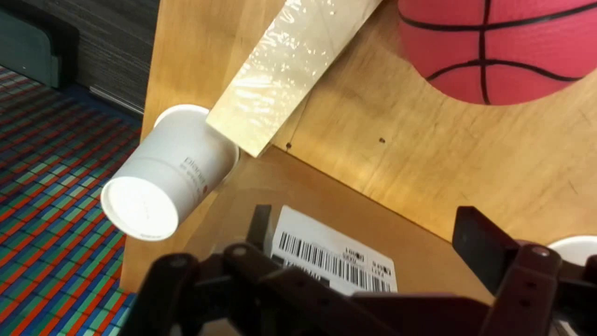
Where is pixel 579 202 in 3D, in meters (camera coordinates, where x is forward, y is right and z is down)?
(0.317, 0.259, 0.030)

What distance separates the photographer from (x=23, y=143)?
957 millimetres

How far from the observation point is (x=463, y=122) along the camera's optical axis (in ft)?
0.97

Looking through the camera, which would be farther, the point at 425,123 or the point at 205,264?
the point at 425,123

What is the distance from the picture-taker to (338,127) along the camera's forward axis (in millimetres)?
315

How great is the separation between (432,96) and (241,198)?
177mm

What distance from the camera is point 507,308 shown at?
0.08 meters

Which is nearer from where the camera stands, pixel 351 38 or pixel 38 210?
pixel 351 38

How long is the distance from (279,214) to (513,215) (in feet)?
0.79

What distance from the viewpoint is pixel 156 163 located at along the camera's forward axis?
0.26 meters

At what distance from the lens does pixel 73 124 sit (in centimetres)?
110.7

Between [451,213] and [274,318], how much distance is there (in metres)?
0.30

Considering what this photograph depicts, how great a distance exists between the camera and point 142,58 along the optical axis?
123.6cm

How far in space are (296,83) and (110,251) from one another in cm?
72.2

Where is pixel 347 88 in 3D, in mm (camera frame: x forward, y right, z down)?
(295, 40, -70)

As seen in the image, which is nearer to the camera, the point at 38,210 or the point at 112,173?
the point at 38,210

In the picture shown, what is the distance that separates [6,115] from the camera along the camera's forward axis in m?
1.03
